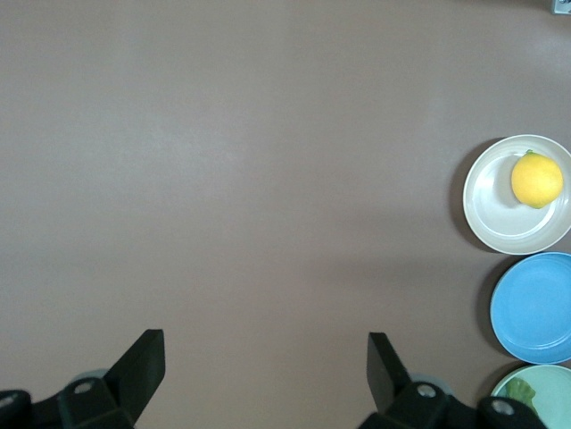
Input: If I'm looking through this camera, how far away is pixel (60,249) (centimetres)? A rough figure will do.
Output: About 59 cm.
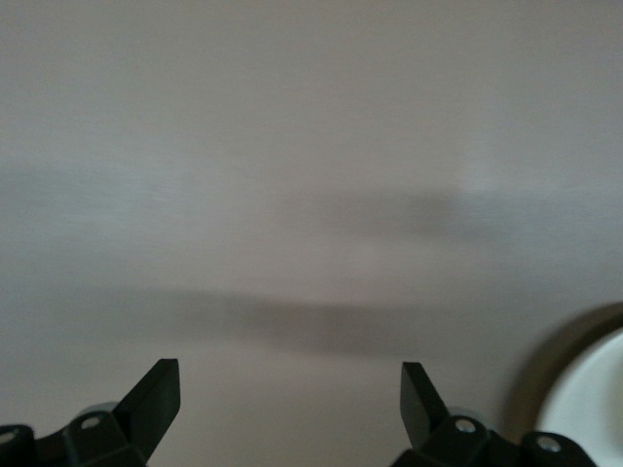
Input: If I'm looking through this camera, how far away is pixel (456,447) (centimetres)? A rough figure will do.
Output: About 10 cm.
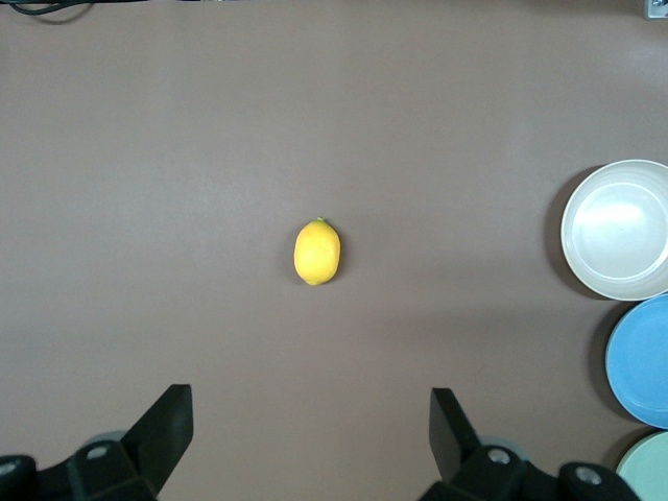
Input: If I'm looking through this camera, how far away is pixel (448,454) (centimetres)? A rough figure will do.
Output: About 12 cm.
